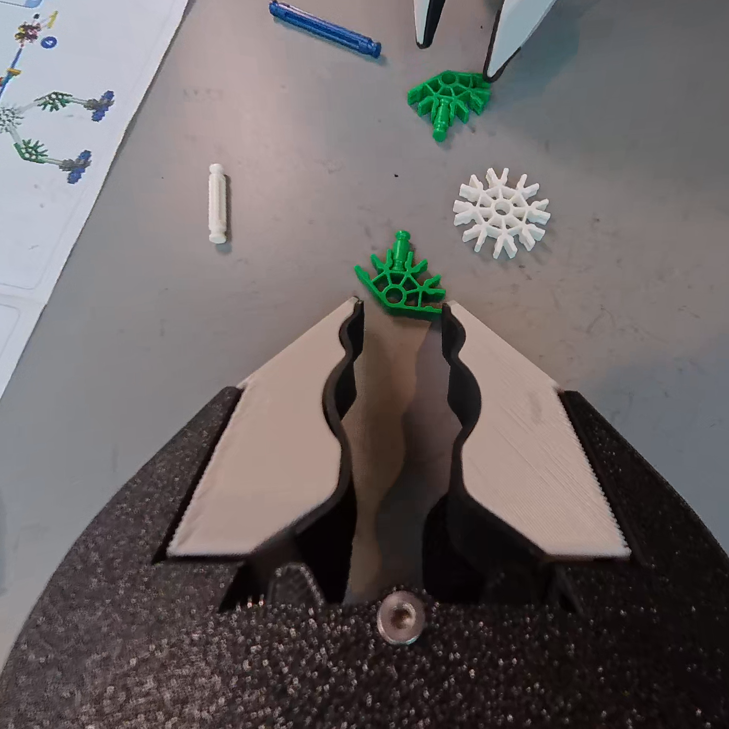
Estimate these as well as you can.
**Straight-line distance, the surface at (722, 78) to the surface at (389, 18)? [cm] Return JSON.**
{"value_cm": 15.8}

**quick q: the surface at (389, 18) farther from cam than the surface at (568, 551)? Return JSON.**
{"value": true}

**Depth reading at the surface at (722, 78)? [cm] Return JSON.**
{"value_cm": 17.2}

